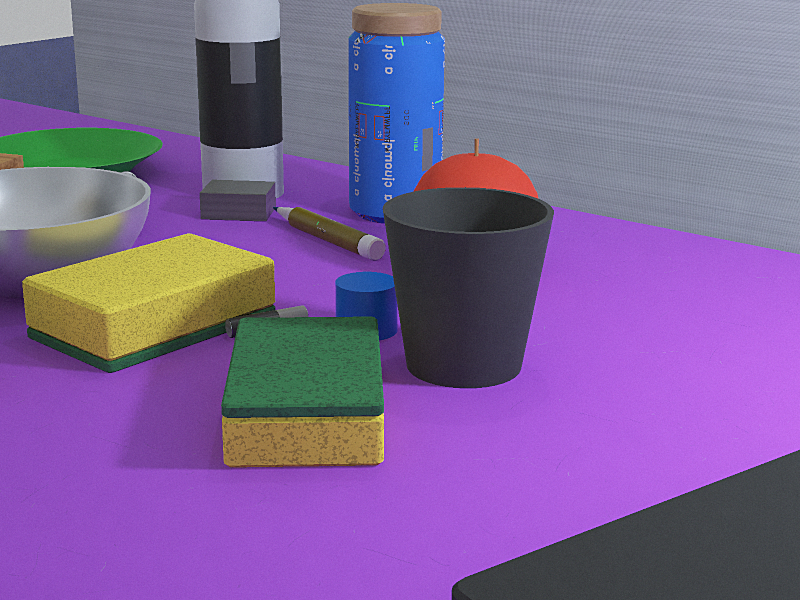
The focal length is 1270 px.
Distance from camera to pixel column 69, row 64: does it exceed 830 cm? (yes/no) no
Figure out whether the plate at column 82, row 148 or pixel column 453, row 227 is nearer the camera. pixel column 453, row 227
For this photo, is the block at column 237, row 200 or the cylinder at column 368, row 299 closer to the camera? cylinder
The sponge at column 146, row 300 or pixel column 365, row 45: which one is farther away from the camera? pixel column 365, row 45
Need the farther of pixel column 647, row 198 and pixel column 763, row 444 from the camera. pixel column 647, row 198
please estimate depth for pixel column 342, row 159
Answer in cm. Leave out the unit. 134.1
Estimate how far the sponge at column 146, row 300 lies from the cylinder at column 368, row 299 in the physical scene. Answer in cm. Leave out the unit. 11.3
